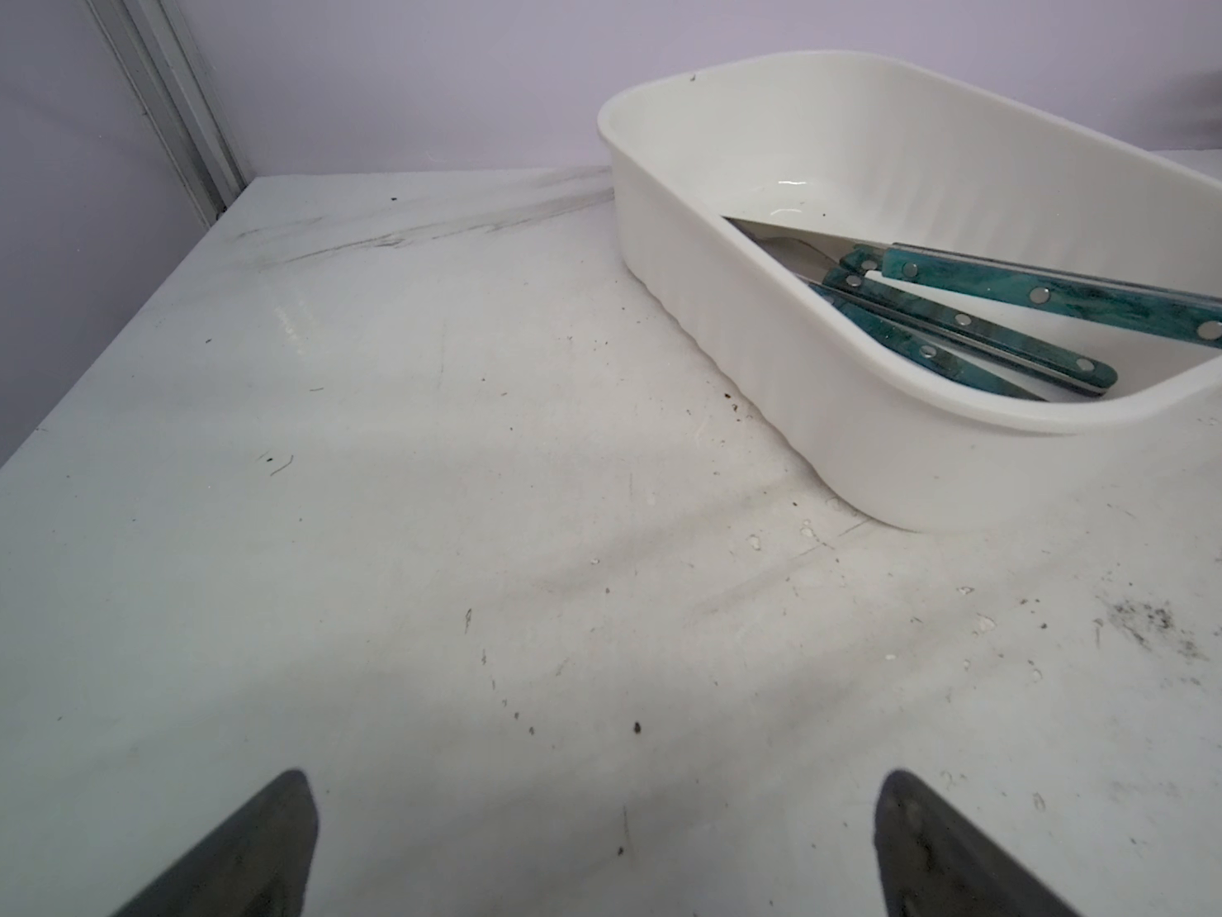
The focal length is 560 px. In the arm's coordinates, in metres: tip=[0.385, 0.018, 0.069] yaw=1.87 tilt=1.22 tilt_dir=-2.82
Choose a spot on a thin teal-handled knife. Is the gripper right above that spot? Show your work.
Thin teal-handled knife: at (1179, 315)
Where the gripper would land: (609, 879)
Gap right in the picture ≈ 0.188 m
Gap up in the picture ≈ 0.129 m
Picture right, in the arm's axes = (cos(yaw), sin(yaw)) = (cos(1.87), sin(1.87)) = (-0.295, 0.956)
Picture up, in the arm's axes = (-sin(yaw), cos(yaw)) = (-0.956, -0.295)
Move = gap right × picture right + gap up × picture up = 0.188 × (-0.295, 0.956) + 0.129 × (-0.956, -0.295) = (-0.179, 0.142) m
Goal = tip + move = (0.385, 0.018) + (-0.179, 0.142) = (0.206, 0.160) m
Distance to move = √((-0.179)² + 0.142²) = 0.228 m
Lined up (within 0.02 m)? 0.228 ≥ 0.02, so no
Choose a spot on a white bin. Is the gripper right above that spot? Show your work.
White bin: at (843, 142)
Where the gripper would land: (609, 879)
Gap right in the picture ≈ 0.137 m
Gap up in the picture ≈ 0.306 m
Picture right, in the arm's axes = (cos(yaw), sin(yaw)) = (cos(1.87), sin(1.87)) = (-0.295, 0.956)
Picture up, in the arm's axes = (-sin(yaw), cos(yaw)) = (-0.956, -0.295)
Move = gap right × picture right + gap up × picture up = 0.137 × (-0.295, 0.956) + 0.306 × (-0.956, -0.295) = (-0.333, 0.041) m
Goal = tip + move = (0.385, 0.018) + (-0.333, 0.041) = (0.052, 0.059) m
Distance to move = √((-0.333)² + 0.041²) = 0.336 m
Lined up (within 0.02 m)? 0.336 ≥ 0.02, so no
